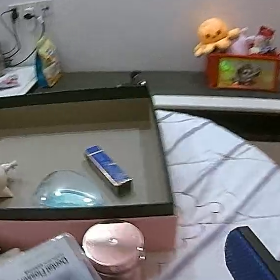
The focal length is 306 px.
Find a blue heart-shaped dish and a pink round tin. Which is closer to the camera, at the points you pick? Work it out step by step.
Blue heart-shaped dish: pixel (69, 192), depth ≈ 29.6 cm
Pink round tin: pixel (113, 243), depth ≈ 21.7 cm
Comparison: 21.7 < 29.6
Closer: pink round tin
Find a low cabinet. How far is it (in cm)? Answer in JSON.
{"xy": [225, 96], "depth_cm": 115.7}
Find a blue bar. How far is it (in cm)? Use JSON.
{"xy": [108, 166], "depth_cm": 34.1}
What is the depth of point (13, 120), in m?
0.458
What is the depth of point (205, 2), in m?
1.226
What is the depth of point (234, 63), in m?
1.143
